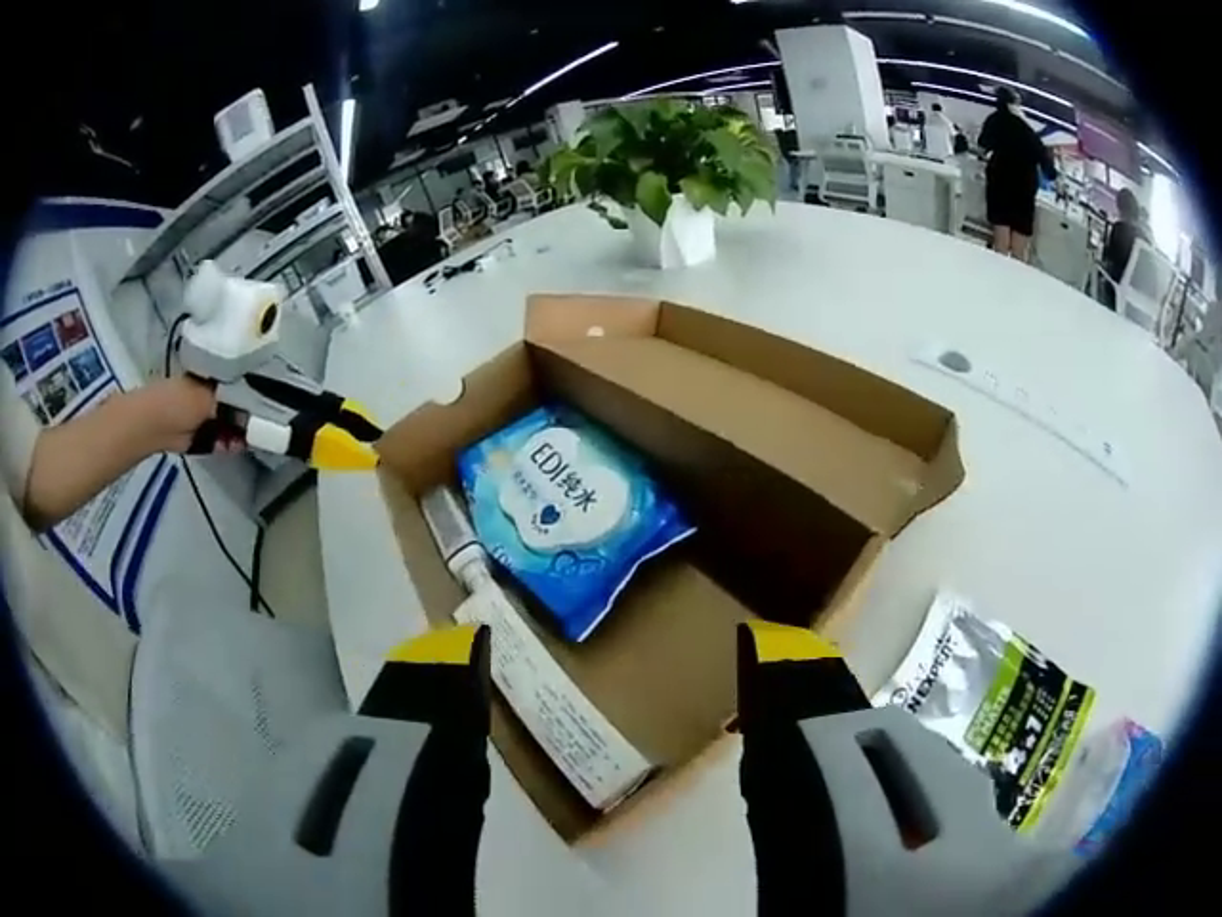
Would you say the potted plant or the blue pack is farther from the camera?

the potted plant

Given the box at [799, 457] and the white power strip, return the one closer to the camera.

the box

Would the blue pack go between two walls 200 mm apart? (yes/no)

yes

